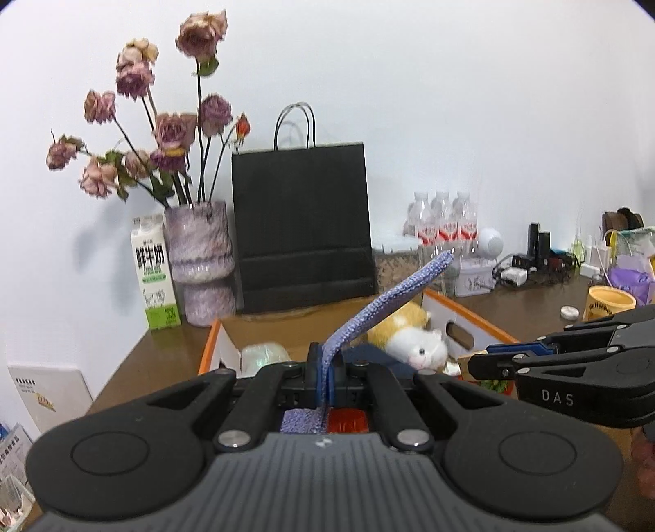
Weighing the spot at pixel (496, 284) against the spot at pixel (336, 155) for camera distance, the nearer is the spot at pixel (336, 155).
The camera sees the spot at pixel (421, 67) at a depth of 62 cm.
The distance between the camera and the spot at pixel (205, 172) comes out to 61 cm.
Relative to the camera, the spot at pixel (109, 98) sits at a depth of 37 cm.
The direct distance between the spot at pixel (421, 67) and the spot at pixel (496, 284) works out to 58 cm.
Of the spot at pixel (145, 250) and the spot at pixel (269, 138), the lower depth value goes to the spot at pixel (145, 250).
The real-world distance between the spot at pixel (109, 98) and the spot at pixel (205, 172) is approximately 28 cm.
